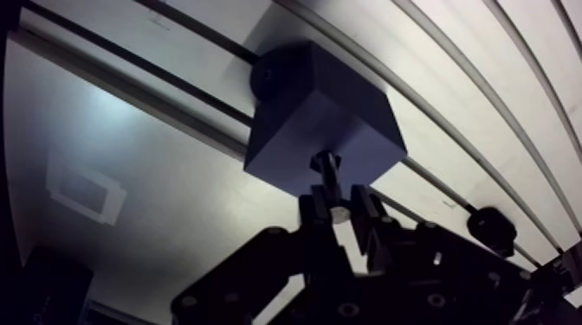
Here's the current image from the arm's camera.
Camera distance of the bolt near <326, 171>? 18.7 cm or so.
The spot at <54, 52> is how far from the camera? Somewhere near 22.0 cm.
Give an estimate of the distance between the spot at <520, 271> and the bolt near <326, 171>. About 11.8 cm.
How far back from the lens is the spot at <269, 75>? It's 22.9 cm away.
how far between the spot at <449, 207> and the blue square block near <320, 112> ~24.0 cm
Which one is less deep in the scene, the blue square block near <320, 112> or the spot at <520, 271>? The spot at <520, 271> is closest.
